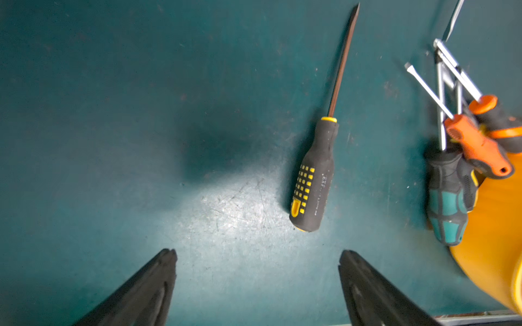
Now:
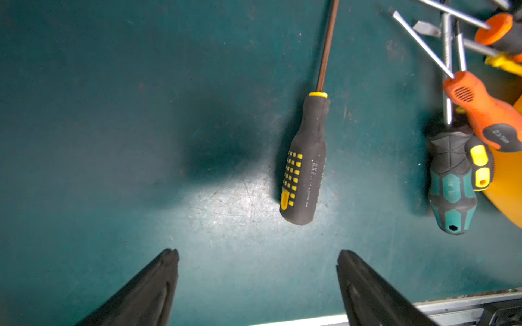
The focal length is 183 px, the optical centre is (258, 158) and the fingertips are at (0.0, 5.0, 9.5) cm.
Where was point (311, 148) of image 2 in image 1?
[322, 164]
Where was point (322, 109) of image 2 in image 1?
[332, 132]
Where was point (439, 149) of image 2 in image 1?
[437, 171]
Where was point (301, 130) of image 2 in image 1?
[313, 148]
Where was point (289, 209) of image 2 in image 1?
[299, 216]
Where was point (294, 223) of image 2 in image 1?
[303, 229]
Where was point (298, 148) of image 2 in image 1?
[311, 162]
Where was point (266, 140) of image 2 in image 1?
[282, 154]
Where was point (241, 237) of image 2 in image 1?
[251, 241]
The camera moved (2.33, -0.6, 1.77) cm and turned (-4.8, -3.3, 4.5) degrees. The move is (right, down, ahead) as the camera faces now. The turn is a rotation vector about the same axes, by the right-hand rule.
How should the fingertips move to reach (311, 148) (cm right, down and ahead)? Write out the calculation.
Match in image 1: (322, 164)
Lens distortion: small
With the camera's turn undone = (322, 164) rotated by (4.8, 3.3, -4.5) degrees = (334, 143)
Shift in x = 334 - 311 = 23 px
Pixels from centre = 334 - 258 = 76 px
Depth = (focal length * move right - pixels from centre * move ahead) / shift = (183 * 2.33 - 76 * 1.77) / 23 = (426.39 - 134.52) / 23 = 291.87 / 23 = 12.7 cm
Right of the camera = (x - centre x) * depth / focal length = (311 - 258) * 12.7 / 183 = 3.7 cm
Down from the camera = (y - centre y) * depth / focal length = (148 - 158) * 12.7 / 183 = -0.7 cm
Offset = (right, down, depth) - fingertips = (3.7, -0.7, 12.7) - (0.0, 5.0, 9.5) = (3.7, -5.7, 3.2) cm
Between the fingers? no
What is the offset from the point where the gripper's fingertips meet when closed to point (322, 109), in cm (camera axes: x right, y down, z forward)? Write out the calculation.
Match in image 1: (332, 132)
Lens distortion: small
With the camera's turn undone = (332, 132) rotated by (4.8, 3.3, -4.5) degrees = (343, 109)
Shift in x = 343 - 322 = 21 px
Pixels from centre = 343 - 258 = 85 px
Depth = (focal length * move right - pixels from centre * move ahead) / shift = (183 * 2.33 - 85 * 1.77) / 21 = (426.39 - 150.45) / 21 = 275.94 / 21 = 13.1 cm
Right of the camera ~ 4.6 cm
Down from the camera ~ -3.3 cm
Offset = (right, down, depth) - fingertips = (4.6, -3.3, 13.1) - (0.0, 5.0, 9.5) = (4.6, -8.3, 3.6) cm
Between the fingers? no
